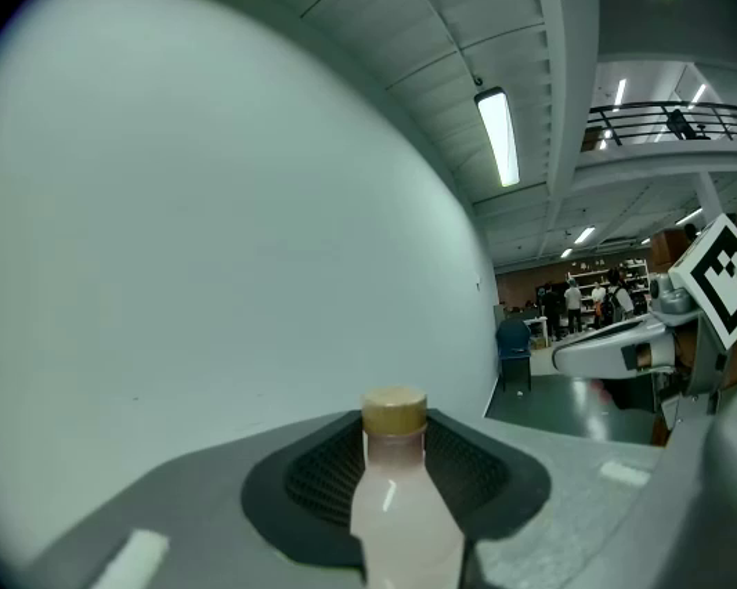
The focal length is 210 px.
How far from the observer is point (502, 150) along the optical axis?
1221 millimetres

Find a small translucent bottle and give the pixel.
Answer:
(400,519)

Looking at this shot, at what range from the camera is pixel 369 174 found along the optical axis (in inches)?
29.67

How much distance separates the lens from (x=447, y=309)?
1.104 m

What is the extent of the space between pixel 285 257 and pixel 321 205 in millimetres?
199

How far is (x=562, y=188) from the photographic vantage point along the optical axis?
1754mm

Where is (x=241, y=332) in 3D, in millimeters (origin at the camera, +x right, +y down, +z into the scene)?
(-220, 63, 332)

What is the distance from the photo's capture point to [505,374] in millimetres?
2131

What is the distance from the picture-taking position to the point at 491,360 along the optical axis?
6.294 feet

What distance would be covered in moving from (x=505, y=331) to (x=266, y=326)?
258.3 centimetres

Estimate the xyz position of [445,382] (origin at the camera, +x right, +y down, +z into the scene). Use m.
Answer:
(0.377, 0.433, 0.931)

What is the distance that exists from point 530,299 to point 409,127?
413.5cm

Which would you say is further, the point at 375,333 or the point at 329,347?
the point at 375,333

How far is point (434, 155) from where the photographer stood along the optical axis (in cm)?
162.0

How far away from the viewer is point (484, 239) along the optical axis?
2.902 m

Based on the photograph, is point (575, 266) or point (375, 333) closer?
point (375, 333)

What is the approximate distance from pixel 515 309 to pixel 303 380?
4.834 meters

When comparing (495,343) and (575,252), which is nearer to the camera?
(495,343)
